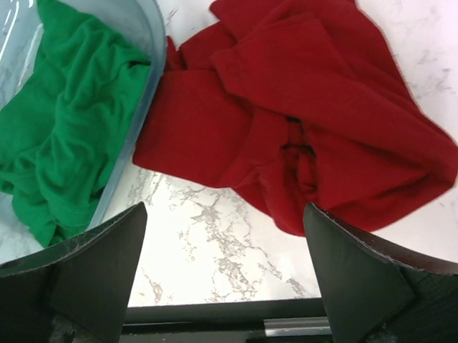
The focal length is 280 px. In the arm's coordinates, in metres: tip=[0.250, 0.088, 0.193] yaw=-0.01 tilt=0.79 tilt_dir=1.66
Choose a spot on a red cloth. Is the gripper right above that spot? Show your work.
Red cloth: at (283, 105)
Where the gripper would land: (239, 181)
Offset right in the image ≈ 0.042 m
Offset up in the image ≈ 0.071 m
Image right, in the arm's axes = (cos(yaw), sin(yaw)) = (cos(-0.01), sin(-0.01)) = (1.000, -0.010)
Image up, in the arm's axes = (-sin(yaw), cos(yaw)) = (0.010, 1.000)
Move = offset right × image right + offset up × image up = 0.042 × (1.000, -0.010) + 0.071 × (0.010, 1.000) = (0.043, 0.071) m
Goal = tip + move = (0.250, 0.088) + (0.043, 0.071) = (0.293, 0.159) m
Distance to move = √(0.043² + 0.071²) = 0.083 m
Lined up (within 0.02 m)? 0.083 ≥ 0.02, so no
